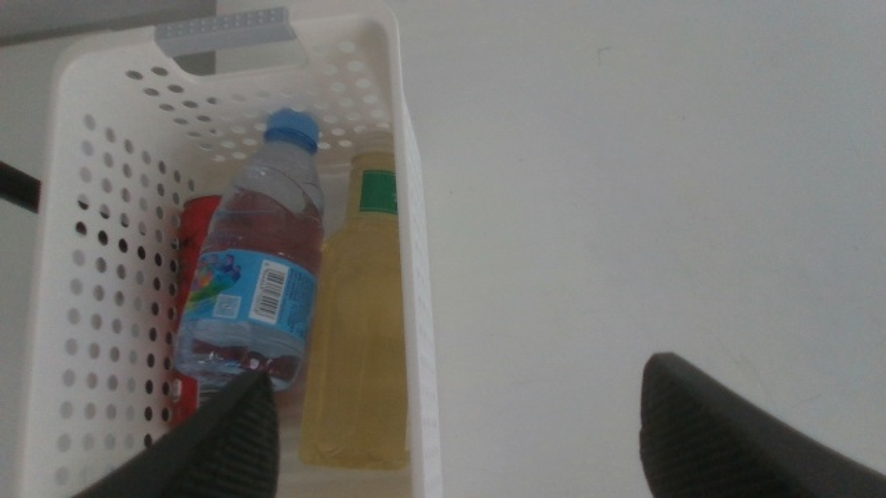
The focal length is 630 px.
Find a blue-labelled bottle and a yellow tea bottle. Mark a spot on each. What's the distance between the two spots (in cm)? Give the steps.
Blue-labelled bottle: pixel (247, 313), depth ≈ 30.9 cm
Yellow tea bottle: pixel (355, 396), depth ≈ 34.5 cm
Offset across the image ≈ 6.9 cm
Depth offset = 34.5 - 30.9 = 3.6 cm
Distance = √(offset across the image² + depth offset²) = √(6.9² + 3.6²) = 7.8 cm
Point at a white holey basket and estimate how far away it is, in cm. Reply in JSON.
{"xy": [155, 126], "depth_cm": 37.5}
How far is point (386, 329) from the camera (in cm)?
35.7
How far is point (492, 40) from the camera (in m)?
0.459
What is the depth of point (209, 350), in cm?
31.5
